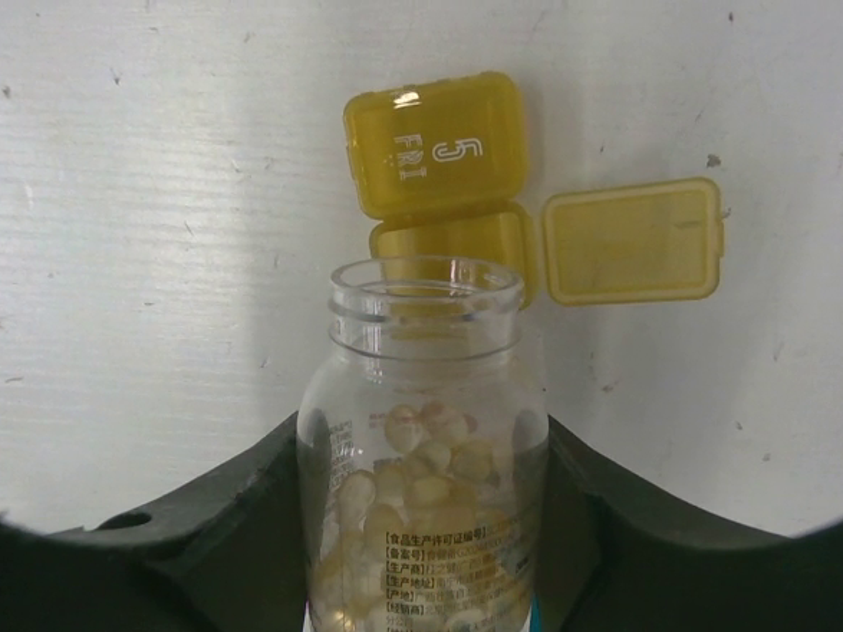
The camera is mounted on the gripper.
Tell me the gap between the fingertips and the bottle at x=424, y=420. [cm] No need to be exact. 6 cm away.
